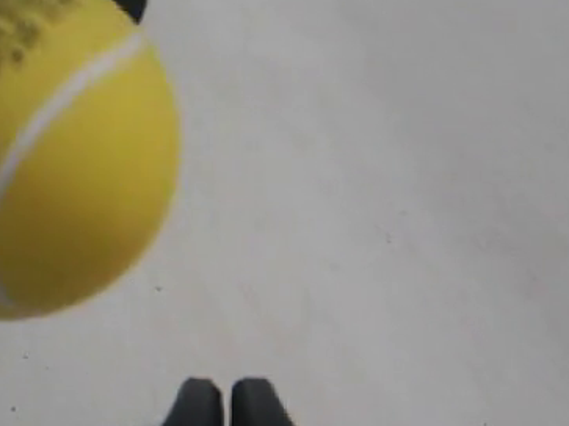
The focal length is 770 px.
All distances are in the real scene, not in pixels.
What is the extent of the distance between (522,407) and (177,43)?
12.90 inches

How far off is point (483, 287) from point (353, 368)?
9.4cm

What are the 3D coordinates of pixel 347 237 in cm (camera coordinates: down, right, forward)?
(1.3, 3.3, 41.5)

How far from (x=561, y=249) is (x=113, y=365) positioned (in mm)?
254

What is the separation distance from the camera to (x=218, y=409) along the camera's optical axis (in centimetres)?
10.5

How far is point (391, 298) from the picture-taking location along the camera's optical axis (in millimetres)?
388

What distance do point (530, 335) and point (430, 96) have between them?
20.6cm

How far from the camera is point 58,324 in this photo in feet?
1.118

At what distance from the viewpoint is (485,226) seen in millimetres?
442

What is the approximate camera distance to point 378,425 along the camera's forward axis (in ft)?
1.089

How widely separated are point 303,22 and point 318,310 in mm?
283

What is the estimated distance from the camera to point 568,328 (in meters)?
0.394

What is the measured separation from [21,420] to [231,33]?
0.335 metres

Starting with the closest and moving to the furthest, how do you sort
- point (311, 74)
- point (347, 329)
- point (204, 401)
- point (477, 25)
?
point (204, 401) < point (347, 329) < point (311, 74) < point (477, 25)

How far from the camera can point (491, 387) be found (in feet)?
1.173

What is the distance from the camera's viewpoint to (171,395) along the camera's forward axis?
0.324m

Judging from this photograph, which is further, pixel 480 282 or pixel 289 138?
pixel 289 138

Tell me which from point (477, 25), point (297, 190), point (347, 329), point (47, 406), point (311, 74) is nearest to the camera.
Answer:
point (47, 406)

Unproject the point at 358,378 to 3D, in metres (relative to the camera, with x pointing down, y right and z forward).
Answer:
(0.074, 0.033, 0.348)

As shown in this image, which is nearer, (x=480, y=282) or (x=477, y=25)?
(x=480, y=282)

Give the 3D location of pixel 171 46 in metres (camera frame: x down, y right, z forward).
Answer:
(-0.115, -0.078, 0.529)

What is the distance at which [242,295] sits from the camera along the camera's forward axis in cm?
37.3

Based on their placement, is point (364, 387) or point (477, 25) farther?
point (477, 25)
